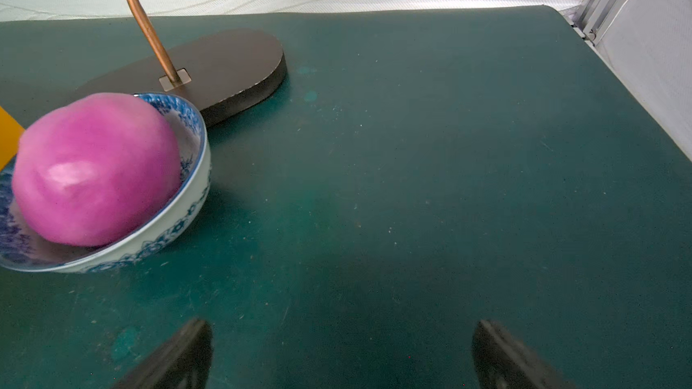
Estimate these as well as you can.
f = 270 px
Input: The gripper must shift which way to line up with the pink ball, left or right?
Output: left
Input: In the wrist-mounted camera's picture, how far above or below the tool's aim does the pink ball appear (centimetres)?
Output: 3.3 centimeters up
